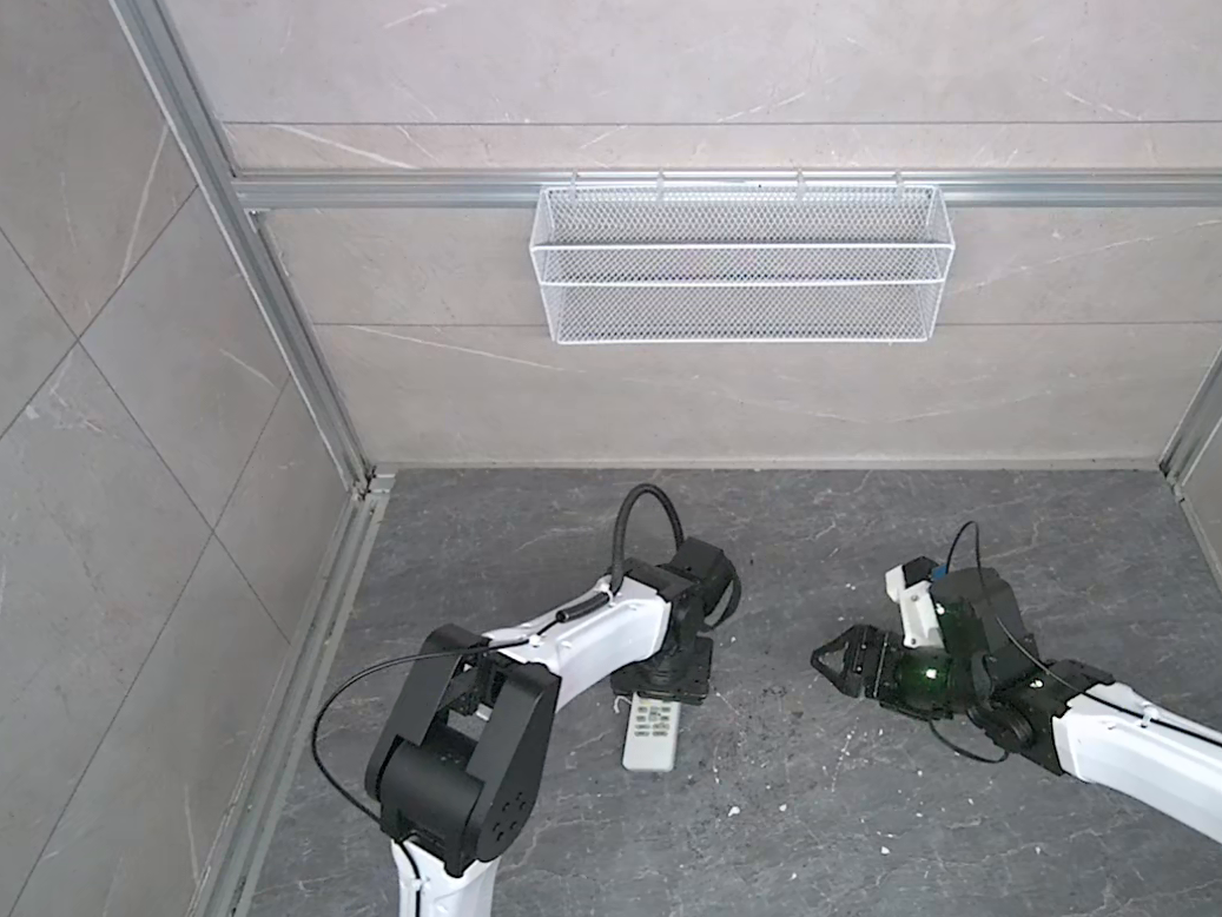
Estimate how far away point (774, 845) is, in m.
0.889
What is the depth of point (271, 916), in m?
0.848
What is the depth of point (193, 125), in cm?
86.0
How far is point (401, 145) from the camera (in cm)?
90.5
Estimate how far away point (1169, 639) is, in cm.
105.7
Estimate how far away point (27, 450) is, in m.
0.684
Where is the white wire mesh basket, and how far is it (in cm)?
(619, 276), 89.6 cm
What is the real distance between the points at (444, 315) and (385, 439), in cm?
24.8
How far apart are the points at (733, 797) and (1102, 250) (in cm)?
76.0
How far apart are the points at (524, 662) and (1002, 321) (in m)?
0.792
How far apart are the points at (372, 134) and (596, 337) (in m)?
0.305
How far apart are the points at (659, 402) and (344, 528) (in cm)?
48.9
